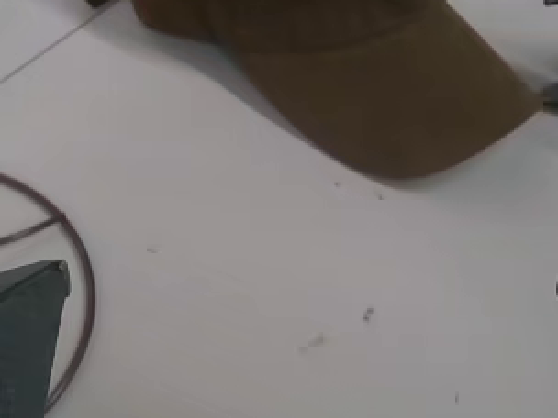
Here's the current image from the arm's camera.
Need to know the nearer one: point (24, 387) or point (39, 189).
point (24, 387)
Now find how far point (151, 79) is from point (428, 114). I need it in metres.
0.147 m
Is point (151, 79) nearer than 0.18 m to the camera or not?
no
quick check: point (177, 250) or point (412, 138) closer to cam?
point (177, 250)
What distance separates point (428, 114) from the camera? I need it in metres.
0.379 m
